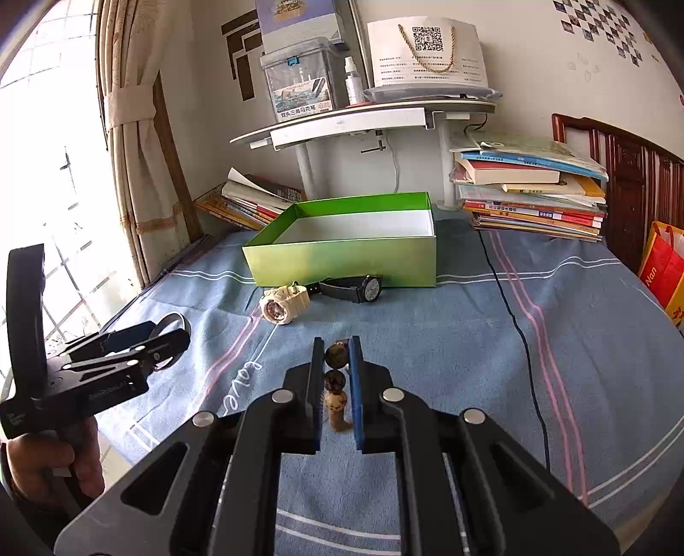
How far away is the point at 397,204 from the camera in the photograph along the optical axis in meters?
0.478

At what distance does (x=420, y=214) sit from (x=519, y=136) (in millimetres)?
326

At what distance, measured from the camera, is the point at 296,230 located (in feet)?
1.696

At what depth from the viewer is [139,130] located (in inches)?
15.05

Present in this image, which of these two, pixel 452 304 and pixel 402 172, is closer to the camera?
pixel 452 304

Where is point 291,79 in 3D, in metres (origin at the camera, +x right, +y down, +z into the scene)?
(-0.095, -0.406, 0.422)

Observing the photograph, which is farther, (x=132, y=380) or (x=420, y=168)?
(x=420, y=168)

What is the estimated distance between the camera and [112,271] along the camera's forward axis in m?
0.519

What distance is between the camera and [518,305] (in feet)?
0.868

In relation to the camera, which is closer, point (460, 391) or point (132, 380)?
point (132, 380)

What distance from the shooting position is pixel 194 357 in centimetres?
29.1

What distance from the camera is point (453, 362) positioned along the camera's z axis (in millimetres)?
227

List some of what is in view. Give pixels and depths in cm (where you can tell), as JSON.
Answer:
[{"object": "black cable", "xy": [521, 334]}, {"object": "black watch", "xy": [359, 288], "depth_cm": 31.7}, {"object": "brown wooden bead bracelet", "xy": [334, 379]}, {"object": "bangle", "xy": [171, 320]}, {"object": "curtain", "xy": [128, 128]}, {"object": "cream watch", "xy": [282, 305], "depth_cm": 30.4}]

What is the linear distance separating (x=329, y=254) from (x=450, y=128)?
41.2 cm

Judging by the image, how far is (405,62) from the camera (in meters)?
0.376

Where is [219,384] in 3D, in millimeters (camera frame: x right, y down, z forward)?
(-128, 115, 249)

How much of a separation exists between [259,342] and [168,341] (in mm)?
146

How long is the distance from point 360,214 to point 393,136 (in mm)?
250
